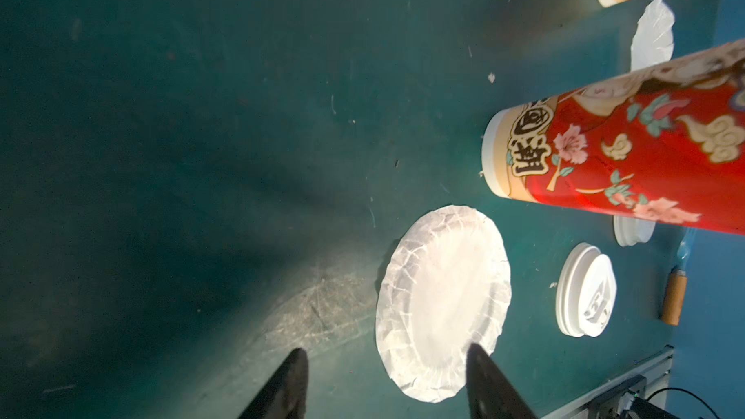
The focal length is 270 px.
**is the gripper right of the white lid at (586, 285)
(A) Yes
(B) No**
B

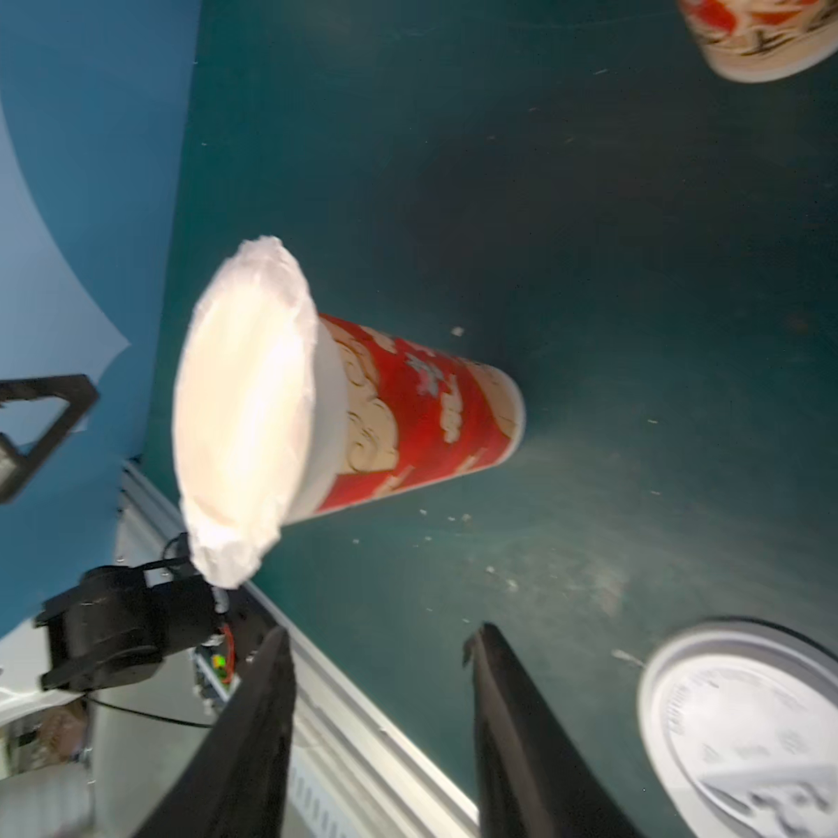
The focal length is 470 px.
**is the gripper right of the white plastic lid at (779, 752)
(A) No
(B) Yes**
A

